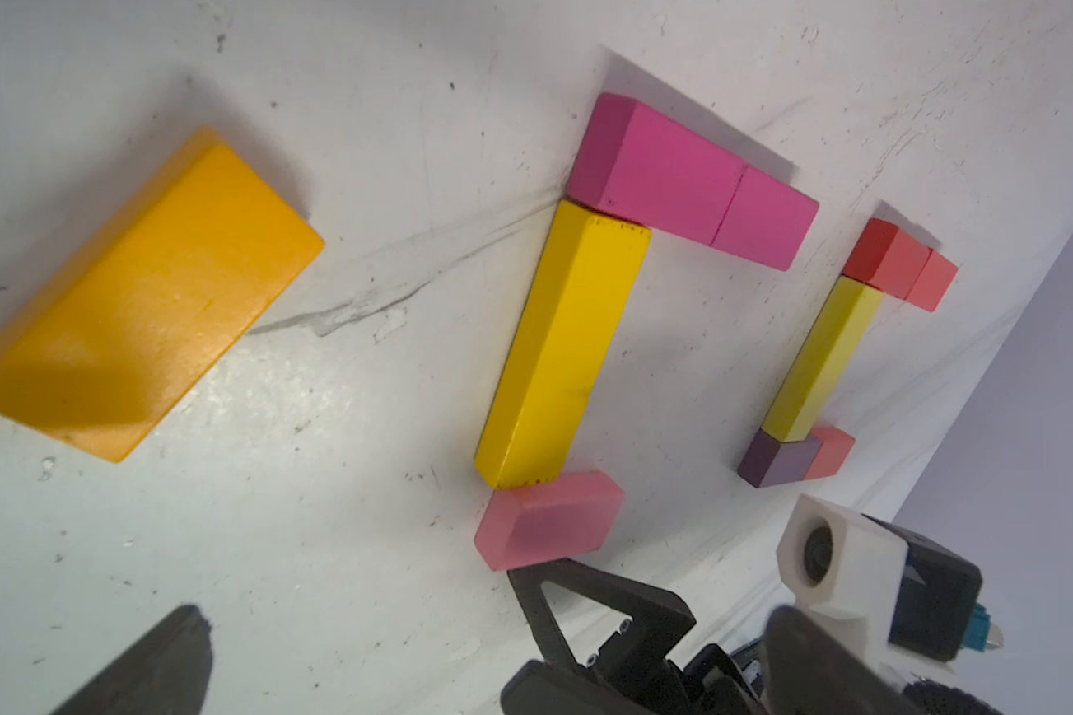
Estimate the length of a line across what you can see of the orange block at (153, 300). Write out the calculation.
Real span: about 5.9 cm
Edges: (30, 427), (267, 185)
Span in pixels = sqrt((267 - 30)^2 + (427 - 185)^2) = 339 px
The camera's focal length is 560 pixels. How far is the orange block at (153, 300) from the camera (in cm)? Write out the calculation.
Distance from the camera = focal length * real span / span in pixels = 560 * 5.9 / 339 = 9.7 cm
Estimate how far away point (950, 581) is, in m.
0.178
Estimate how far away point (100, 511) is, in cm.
12.8
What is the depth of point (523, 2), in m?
0.132
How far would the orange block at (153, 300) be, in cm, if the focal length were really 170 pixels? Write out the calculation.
Distance from the camera = focal length * real span / span in pixels = 170 * 5.9 / 339 = 3.0 cm
